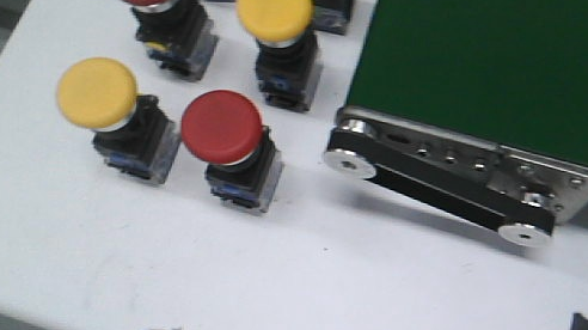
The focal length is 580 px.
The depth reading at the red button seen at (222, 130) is 27.5cm.
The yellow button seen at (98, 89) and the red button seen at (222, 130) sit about 6.4cm from each other.
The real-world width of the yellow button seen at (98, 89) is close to 3.7cm.
